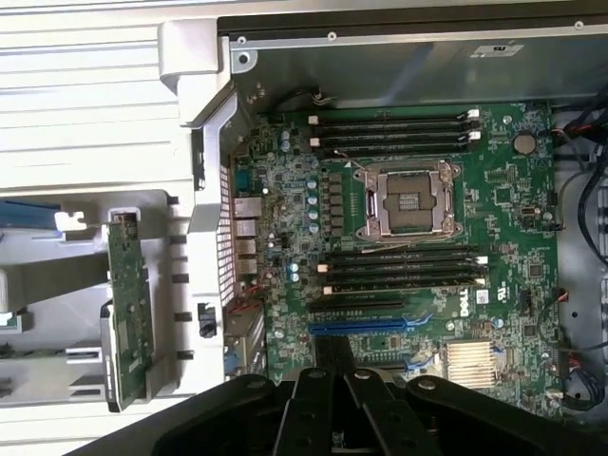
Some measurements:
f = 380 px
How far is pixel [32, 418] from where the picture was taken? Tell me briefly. About 15.1 inches.
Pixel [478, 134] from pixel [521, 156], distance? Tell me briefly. Roughly 2.2 inches in a straight line.
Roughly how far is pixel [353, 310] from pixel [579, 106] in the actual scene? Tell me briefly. Around 11.5 inches, point to point.
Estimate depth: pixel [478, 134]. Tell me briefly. Close to 13.3 inches.
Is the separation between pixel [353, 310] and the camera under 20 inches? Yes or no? yes
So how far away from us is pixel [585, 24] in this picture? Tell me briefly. About 8.2 inches.
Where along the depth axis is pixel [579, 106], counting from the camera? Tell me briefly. About 14.0 inches from the camera.
